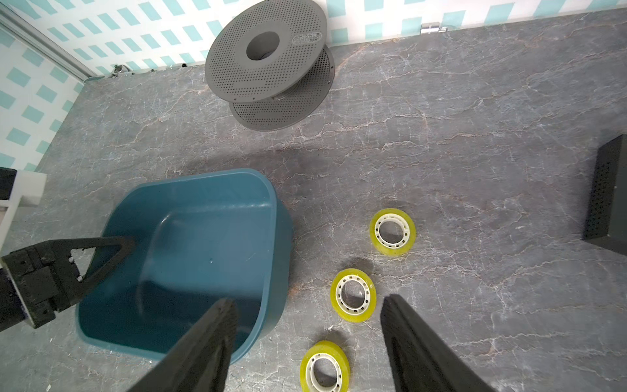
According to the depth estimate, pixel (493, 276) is 22 cm from the camera.
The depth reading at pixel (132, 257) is 29 cm.
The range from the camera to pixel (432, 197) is 26 cm.
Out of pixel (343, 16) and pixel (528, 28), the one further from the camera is pixel (343, 16).
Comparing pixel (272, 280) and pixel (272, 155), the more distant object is pixel (272, 155).
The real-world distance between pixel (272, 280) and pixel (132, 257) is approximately 23 cm.
